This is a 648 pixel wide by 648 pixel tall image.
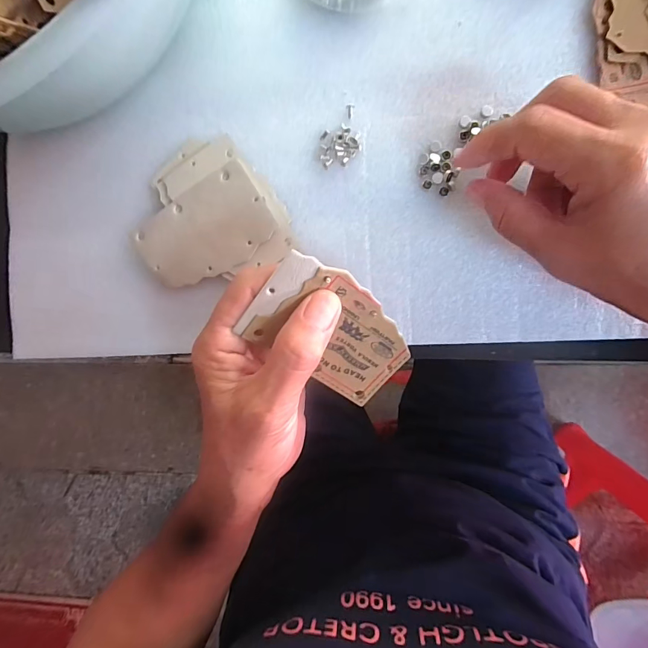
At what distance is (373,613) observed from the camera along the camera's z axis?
0.241 metres

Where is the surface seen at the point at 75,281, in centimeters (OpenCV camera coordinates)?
(-16.6, -2.8, 26.1)

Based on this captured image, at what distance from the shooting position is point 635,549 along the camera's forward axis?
933 mm

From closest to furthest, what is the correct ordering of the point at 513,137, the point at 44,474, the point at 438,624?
the point at 513,137 → the point at 438,624 → the point at 44,474

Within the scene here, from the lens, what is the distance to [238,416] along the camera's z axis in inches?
7.24

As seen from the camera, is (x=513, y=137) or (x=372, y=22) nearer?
(x=513, y=137)

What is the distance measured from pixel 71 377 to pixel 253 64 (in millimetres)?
1040

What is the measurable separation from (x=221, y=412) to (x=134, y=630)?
172 mm

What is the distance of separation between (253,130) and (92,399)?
1.035m

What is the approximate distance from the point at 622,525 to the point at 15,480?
157.6cm

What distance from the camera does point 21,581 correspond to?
3.688 feet

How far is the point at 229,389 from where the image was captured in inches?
7.42

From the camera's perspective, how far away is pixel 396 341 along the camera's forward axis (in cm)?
20.3

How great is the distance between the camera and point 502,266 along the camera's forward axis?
0.236m

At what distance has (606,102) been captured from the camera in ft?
0.555

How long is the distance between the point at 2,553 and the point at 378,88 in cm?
152.5

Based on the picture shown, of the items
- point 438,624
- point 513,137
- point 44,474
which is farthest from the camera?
point 44,474

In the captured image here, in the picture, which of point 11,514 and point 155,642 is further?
point 11,514

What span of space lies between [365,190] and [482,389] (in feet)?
0.946

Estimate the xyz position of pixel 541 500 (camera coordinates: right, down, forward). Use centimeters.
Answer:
(22.5, 18.2, 40.4)

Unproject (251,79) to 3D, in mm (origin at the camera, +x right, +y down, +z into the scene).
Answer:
(-46, -156, 251)

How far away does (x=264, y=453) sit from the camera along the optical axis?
189 millimetres

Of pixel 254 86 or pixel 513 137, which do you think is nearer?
pixel 513 137
